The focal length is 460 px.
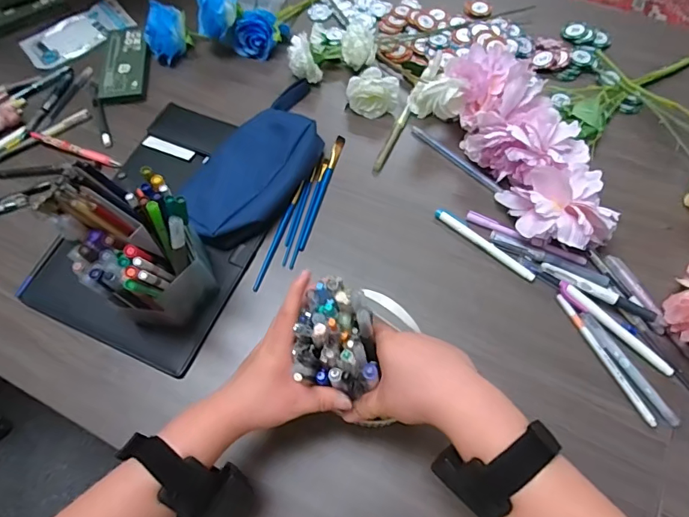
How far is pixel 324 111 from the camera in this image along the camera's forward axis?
67.1cm

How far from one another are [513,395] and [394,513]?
17.3 centimetres

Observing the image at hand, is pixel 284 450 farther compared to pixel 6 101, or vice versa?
pixel 6 101

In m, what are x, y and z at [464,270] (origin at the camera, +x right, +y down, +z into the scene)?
(0.144, 0.014, 0.550)

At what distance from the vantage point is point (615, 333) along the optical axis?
49.7cm

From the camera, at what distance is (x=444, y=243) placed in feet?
1.866

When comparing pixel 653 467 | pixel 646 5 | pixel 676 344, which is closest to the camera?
pixel 653 467

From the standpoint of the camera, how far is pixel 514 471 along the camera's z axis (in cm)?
27.8

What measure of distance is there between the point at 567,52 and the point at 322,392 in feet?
2.014

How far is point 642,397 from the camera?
47.0 centimetres

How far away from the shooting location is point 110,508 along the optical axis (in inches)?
12.17

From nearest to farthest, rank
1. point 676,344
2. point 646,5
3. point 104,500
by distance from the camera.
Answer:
point 104,500 < point 676,344 < point 646,5

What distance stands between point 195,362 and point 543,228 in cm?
41.6

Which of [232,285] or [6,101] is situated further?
[6,101]

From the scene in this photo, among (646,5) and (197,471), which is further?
(646,5)

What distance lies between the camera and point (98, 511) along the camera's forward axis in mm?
307

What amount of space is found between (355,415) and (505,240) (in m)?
0.291

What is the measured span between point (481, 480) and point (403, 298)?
27.5 cm

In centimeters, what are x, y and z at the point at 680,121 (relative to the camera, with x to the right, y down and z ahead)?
(42.0, -17.1, 57.2)

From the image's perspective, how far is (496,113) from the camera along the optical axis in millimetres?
556

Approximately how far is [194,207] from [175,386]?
0.683ft

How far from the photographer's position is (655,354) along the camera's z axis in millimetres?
485

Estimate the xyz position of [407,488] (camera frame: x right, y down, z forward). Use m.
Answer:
(0.066, 0.241, 0.480)
